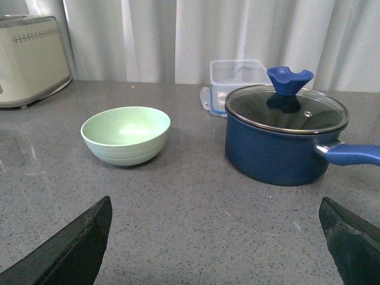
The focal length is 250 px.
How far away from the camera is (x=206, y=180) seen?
0.360m

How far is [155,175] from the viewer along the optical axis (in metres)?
0.370

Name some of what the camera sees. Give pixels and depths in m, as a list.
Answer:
- green bowl (126, 135): 0.443 m
- dark navy pot (284, 140): 0.306 m

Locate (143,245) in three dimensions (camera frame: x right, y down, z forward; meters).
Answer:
(-0.050, 0.110, 0.265)

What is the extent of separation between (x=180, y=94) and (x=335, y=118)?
1.386 feet

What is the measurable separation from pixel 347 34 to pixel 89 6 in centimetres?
68.4

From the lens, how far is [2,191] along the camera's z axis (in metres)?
0.340

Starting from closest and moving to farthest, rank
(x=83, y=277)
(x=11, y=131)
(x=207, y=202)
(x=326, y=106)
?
(x=83, y=277) < (x=207, y=202) < (x=326, y=106) < (x=11, y=131)

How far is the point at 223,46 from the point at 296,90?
41.3 centimetres

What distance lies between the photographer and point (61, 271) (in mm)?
67

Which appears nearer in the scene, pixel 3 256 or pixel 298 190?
pixel 3 256

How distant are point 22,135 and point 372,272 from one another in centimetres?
55.7

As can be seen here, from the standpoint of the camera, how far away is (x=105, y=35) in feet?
2.391

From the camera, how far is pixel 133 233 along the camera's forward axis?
0.280 m

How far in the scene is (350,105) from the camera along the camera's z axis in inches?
24.03

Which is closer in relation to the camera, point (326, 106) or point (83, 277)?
point (83, 277)

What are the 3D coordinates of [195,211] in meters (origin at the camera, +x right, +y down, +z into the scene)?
(0.006, 0.084, 0.308)

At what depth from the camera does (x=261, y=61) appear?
0.697 meters
